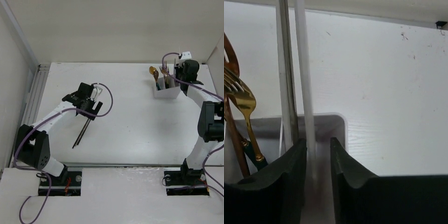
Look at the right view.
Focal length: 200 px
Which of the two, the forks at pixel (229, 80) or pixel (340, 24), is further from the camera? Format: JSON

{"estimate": "pixel (340, 24)"}

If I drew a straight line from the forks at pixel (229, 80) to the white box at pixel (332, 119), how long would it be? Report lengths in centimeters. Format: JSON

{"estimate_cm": 8.2}

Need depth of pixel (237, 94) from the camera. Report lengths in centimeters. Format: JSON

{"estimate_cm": 14.6}

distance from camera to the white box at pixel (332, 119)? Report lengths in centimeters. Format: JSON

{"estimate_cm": 15.7}

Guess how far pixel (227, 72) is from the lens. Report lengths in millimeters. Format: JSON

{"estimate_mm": 143}

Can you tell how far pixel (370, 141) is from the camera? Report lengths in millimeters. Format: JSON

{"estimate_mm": 291}

